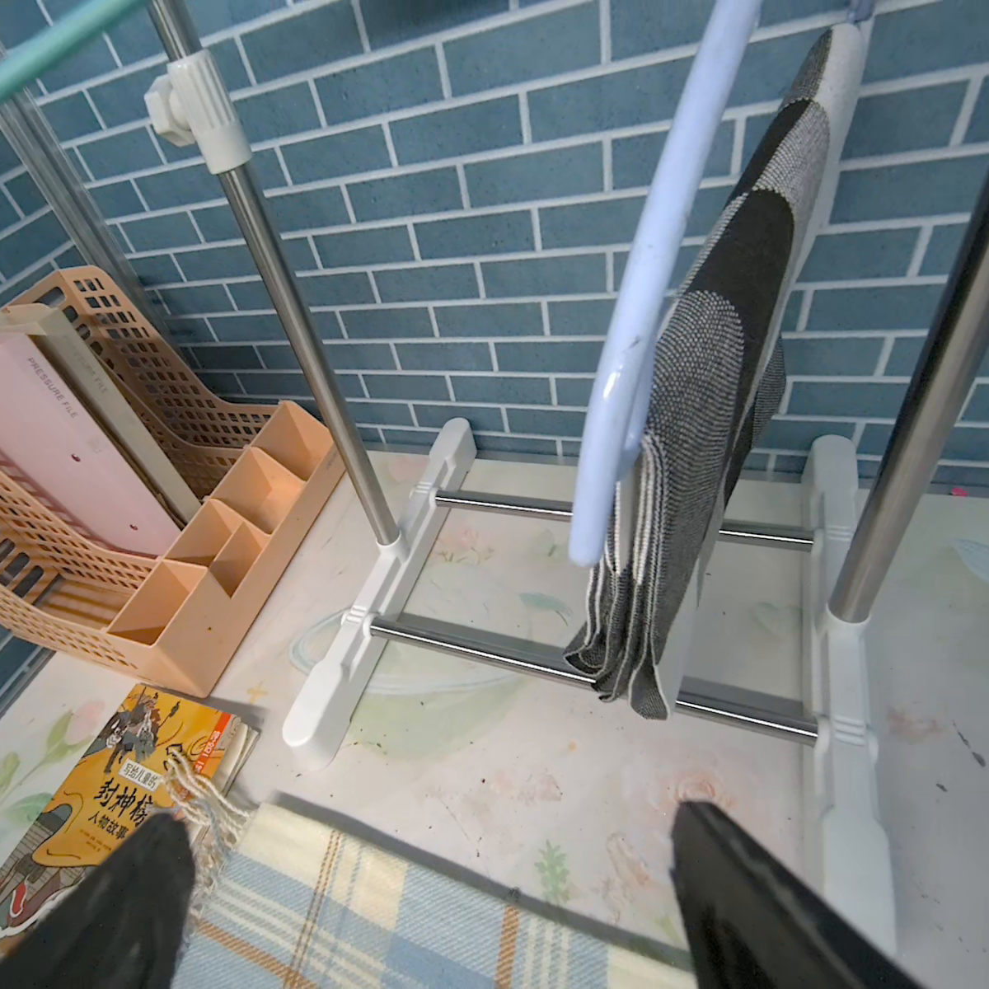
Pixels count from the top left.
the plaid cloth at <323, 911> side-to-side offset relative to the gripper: left by 6.7 centimetres
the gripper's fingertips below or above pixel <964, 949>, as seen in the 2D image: above
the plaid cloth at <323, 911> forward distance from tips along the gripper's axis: 16.5 centimetres
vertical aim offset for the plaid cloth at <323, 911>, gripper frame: down by 31.2 centimetres
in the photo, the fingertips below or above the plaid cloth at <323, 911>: above
